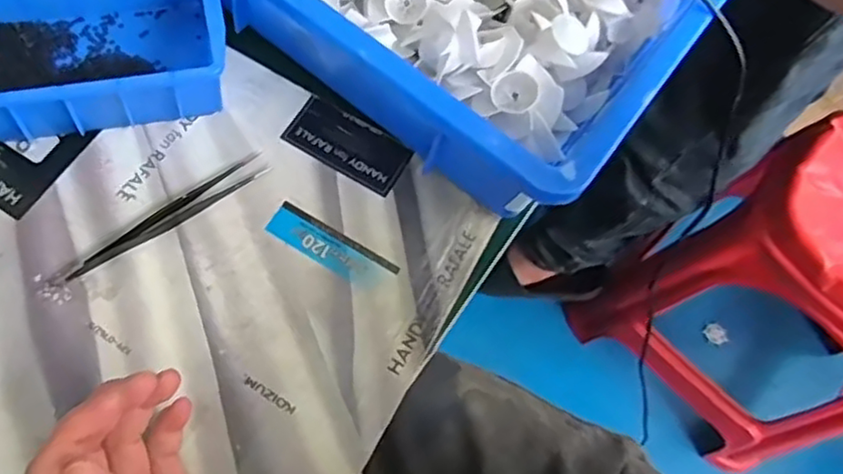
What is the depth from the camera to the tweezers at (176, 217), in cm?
37.1
